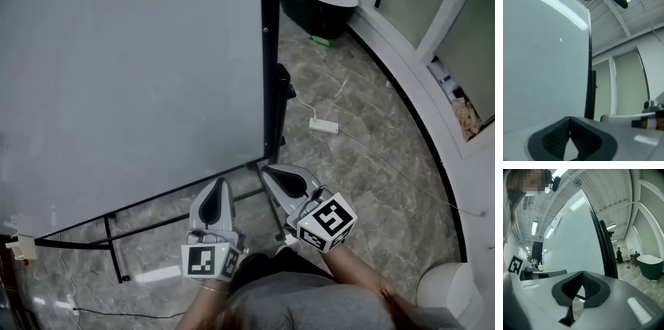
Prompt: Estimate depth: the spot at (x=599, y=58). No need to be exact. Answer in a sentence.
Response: I'd say 2.34 meters.

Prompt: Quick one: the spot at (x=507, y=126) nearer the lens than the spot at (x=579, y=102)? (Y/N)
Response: Y.

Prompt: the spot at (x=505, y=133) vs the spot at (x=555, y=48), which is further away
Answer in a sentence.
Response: The spot at (x=555, y=48) sits farther back.

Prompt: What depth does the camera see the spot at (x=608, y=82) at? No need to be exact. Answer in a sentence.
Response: The spot at (x=608, y=82) sits about 2.01 meters away.

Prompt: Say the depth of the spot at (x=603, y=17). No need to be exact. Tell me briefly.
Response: Roughly 1.35 meters from the viewpoint.

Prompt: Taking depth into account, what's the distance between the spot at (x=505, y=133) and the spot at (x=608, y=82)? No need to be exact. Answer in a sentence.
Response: They're about 2.11 meters apart.

